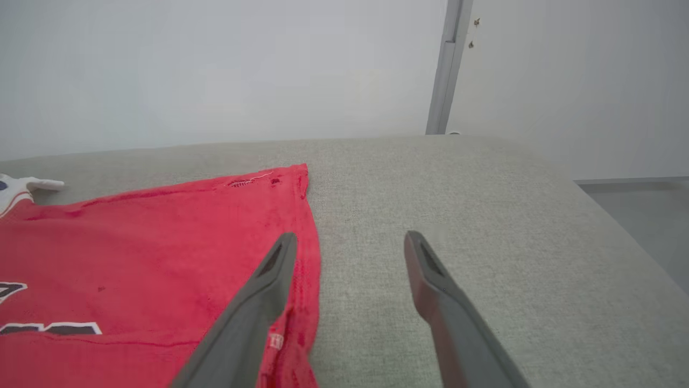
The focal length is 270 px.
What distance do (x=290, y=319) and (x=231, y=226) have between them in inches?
4.22

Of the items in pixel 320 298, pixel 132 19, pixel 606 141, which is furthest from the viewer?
pixel 606 141

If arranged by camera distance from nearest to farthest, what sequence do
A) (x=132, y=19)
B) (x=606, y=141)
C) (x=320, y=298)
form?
(x=320, y=298)
(x=132, y=19)
(x=606, y=141)

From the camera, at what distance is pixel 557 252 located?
0.721 feet

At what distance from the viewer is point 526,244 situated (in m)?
0.23

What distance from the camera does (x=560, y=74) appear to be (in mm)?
536

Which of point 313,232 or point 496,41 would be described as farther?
point 496,41

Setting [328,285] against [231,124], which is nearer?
[328,285]

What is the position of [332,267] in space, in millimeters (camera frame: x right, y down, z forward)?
(-9, 57, 207)

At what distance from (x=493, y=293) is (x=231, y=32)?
20.73 inches

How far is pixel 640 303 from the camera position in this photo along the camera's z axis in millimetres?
183

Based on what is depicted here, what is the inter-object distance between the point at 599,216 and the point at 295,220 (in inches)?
11.58

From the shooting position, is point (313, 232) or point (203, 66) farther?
point (203, 66)

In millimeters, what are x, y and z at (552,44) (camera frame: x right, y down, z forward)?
(406, -293, 499)

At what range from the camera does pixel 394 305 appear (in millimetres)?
184

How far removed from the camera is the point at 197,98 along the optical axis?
1.669 ft

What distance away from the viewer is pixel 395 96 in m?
0.53

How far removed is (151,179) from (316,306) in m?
0.26

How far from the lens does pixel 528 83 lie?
0.55 metres

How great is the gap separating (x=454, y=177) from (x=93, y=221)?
1.221ft

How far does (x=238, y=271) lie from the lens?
0.665 ft

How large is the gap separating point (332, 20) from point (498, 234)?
0.42 metres

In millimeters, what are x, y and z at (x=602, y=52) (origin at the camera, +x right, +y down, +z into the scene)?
(522, -288, 507)
